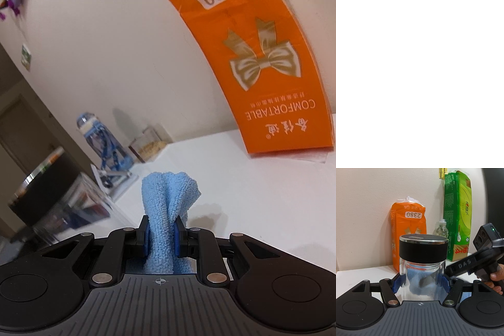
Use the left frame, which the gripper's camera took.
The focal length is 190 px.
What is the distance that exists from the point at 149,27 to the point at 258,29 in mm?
248

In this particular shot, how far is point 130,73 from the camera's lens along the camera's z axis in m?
0.445

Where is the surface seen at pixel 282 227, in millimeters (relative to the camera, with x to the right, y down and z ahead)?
(116, 58, 165)

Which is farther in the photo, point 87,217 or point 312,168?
point 312,168

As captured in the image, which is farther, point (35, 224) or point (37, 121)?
point (37, 121)

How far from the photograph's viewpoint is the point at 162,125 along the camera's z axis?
1.736 ft

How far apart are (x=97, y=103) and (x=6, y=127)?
8.903ft

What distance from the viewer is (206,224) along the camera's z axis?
9.21 inches

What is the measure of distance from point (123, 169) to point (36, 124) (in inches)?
112.26

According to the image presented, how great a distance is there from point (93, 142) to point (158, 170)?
0.725ft

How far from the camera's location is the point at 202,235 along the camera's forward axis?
3.56 inches

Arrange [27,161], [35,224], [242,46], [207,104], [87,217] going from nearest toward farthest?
[35,224] < [87,217] < [242,46] < [207,104] < [27,161]

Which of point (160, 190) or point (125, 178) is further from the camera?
point (125, 178)

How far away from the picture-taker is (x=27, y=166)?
7.736ft

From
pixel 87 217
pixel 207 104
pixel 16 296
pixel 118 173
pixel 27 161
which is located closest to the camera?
pixel 16 296

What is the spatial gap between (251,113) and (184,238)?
201mm

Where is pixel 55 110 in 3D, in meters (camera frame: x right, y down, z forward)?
(-0.594, -0.315, 0.879)

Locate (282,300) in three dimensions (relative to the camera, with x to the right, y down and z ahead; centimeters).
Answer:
(3.6, 4.0, 4.1)

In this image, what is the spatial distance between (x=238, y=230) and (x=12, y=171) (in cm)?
278.3

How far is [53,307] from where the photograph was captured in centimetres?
3.6

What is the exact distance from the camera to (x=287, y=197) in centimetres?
18.7

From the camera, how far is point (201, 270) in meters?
0.061

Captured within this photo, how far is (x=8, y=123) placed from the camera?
7.097 ft
